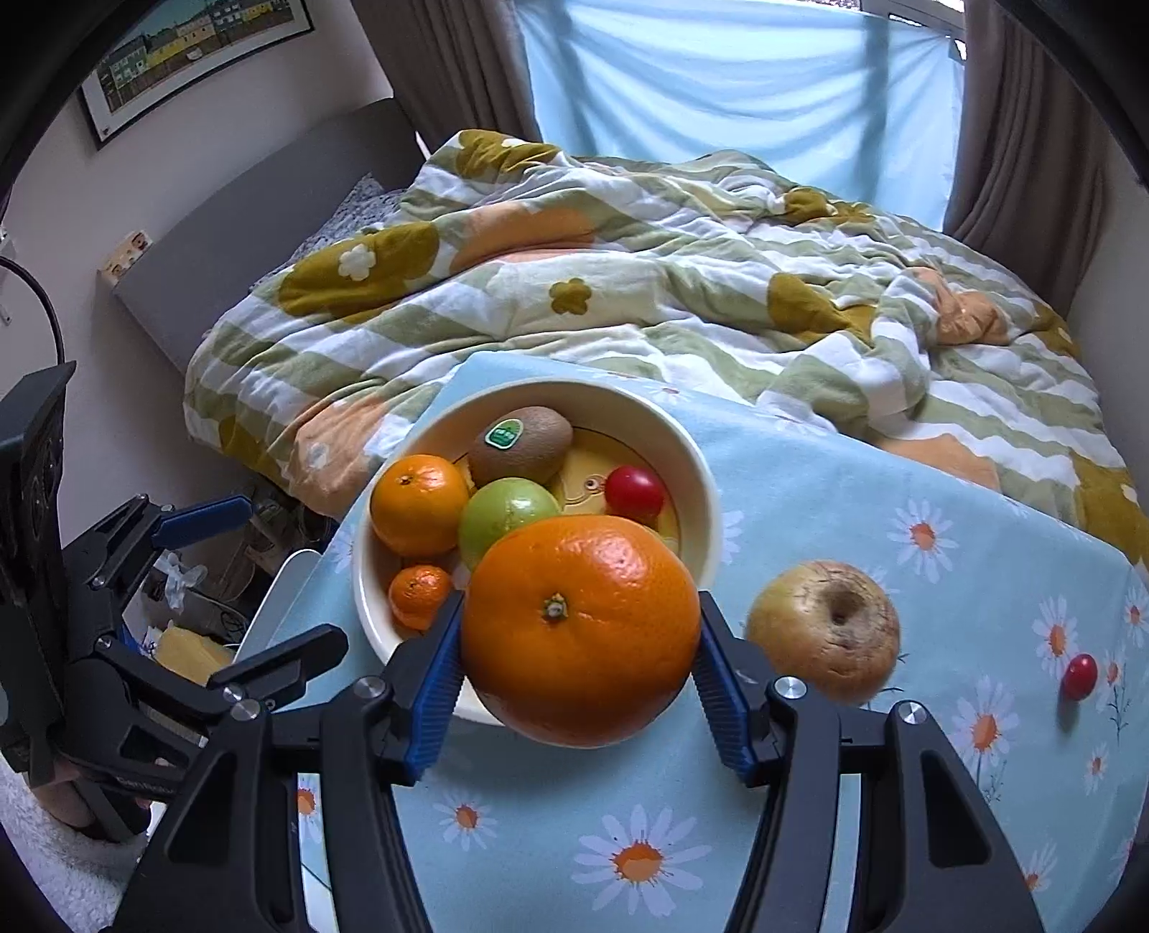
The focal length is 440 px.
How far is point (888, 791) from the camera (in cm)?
4.7
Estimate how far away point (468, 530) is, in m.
0.206
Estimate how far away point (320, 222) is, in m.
0.933
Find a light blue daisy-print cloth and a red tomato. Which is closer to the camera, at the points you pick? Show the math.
Light blue daisy-print cloth: at (636, 834), depth ≈ 16.2 cm
Red tomato: at (632, 490), depth ≈ 22.5 cm
Comparison: 16.2 < 22.5
Answer: light blue daisy-print cloth
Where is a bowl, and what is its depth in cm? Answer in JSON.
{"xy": [592, 406], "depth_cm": 26.6}
